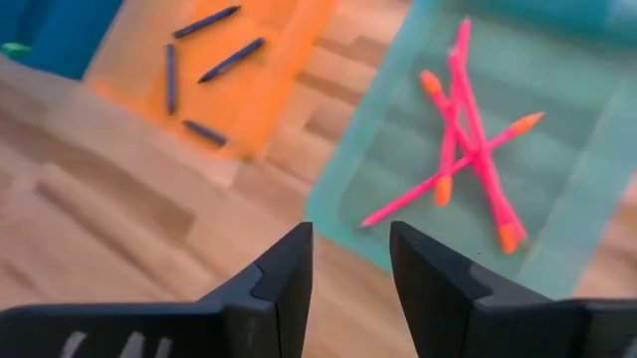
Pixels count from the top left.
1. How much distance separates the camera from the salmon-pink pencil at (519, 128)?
27.6 cm, roughly.
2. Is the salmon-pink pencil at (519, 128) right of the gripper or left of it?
Looks like right.
